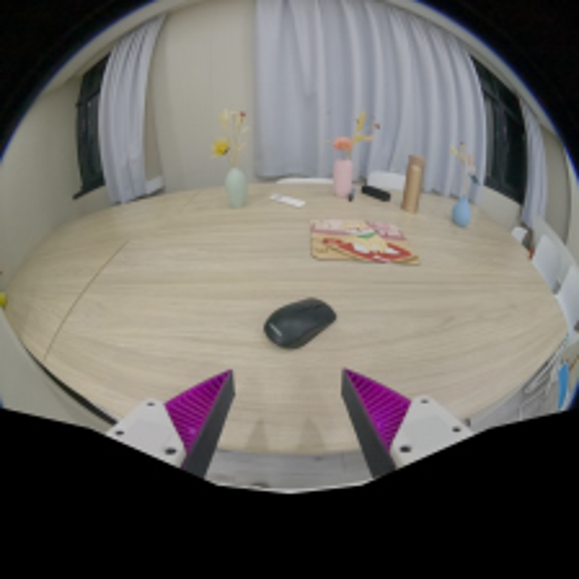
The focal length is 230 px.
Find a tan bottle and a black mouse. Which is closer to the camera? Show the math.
Tan bottle: pixel (412, 187), depth ~ 64.3 cm
Black mouse: pixel (295, 324), depth ~ 30.1 cm
Compare the depths: 30.1 < 64.3
Answer: black mouse
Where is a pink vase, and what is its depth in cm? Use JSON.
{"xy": [342, 166], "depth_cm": 69.3}
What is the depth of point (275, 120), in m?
1.00
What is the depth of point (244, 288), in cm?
39.6
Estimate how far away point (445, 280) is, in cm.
41.1
